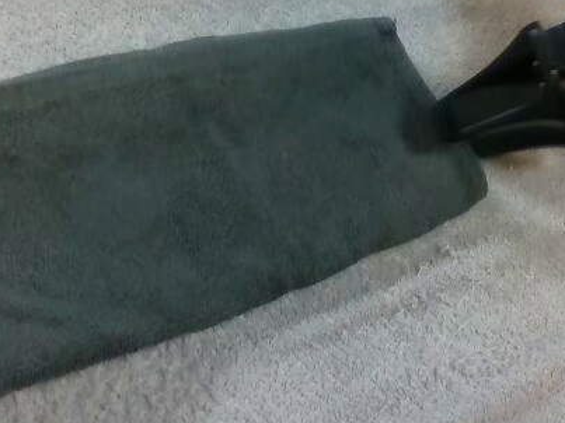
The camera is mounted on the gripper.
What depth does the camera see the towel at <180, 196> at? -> It's 0.361 metres away.
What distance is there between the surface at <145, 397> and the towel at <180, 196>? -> Roughly 0.084 metres in a straight line.
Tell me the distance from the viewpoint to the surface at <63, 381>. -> 0.313 metres from the camera.
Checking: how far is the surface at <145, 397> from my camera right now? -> Maybe 0.325 metres.
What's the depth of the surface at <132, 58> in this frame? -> The depth is 0.375 metres.
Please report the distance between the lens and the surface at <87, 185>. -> Its depth is about 0.343 metres.
